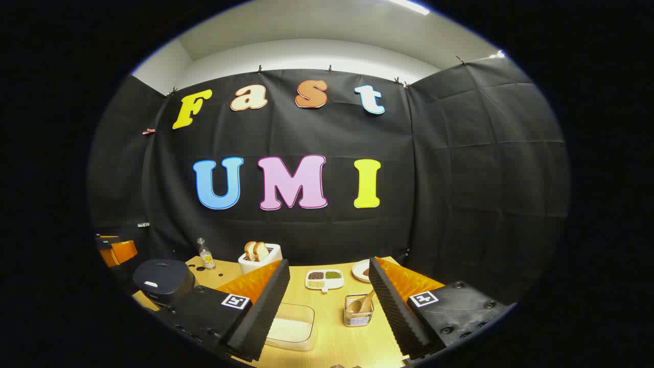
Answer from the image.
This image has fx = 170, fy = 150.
pixel (338,188) depth beyond pixel (402,296)	849 mm.
depth of pixel (431,258)	820 mm.
pixel (222,228) depth from viewpoint	742 mm.
pixel (374,253) depth value	968 mm.
estimated depth of pixel (360,172)	959 mm.
